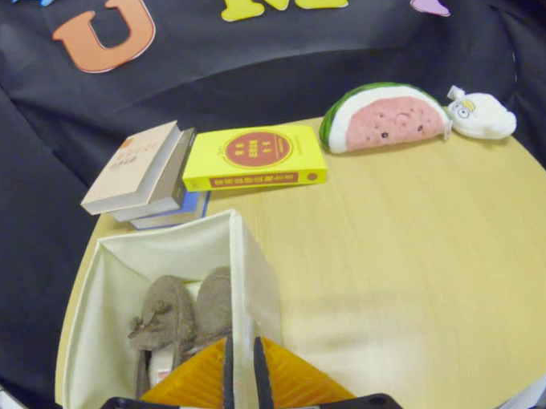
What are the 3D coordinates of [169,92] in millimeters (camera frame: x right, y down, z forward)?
(-302, -402, 677)

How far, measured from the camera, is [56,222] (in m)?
0.71

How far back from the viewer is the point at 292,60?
63.5 cm

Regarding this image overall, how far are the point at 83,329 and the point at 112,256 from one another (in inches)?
4.68

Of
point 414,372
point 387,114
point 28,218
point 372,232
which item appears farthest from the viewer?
point 28,218

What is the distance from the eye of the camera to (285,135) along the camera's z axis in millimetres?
552

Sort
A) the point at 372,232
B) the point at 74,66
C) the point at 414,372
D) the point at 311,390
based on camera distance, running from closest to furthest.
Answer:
the point at 311,390, the point at 414,372, the point at 372,232, the point at 74,66

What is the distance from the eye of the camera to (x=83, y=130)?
0.70 metres

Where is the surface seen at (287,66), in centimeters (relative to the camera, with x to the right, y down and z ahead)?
(5.3, -46.1, 65.1)

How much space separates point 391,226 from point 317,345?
23.4cm

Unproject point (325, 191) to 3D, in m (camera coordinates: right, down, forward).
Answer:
(0.097, -0.029, 0.471)

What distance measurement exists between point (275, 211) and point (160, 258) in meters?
0.23

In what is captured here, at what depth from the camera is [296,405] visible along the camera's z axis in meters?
0.07

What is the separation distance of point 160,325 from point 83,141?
2.800 feet

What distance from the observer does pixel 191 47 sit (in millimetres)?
582

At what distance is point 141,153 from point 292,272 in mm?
439

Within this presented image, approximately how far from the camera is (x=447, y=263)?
1.007ft

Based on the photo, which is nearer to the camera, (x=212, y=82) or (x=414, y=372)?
(x=414, y=372)

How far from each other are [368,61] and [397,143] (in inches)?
14.48

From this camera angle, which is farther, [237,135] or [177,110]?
[177,110]

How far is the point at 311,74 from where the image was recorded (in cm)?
67.0

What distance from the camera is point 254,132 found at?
56.8 cm

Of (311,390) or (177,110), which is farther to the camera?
(177,110)
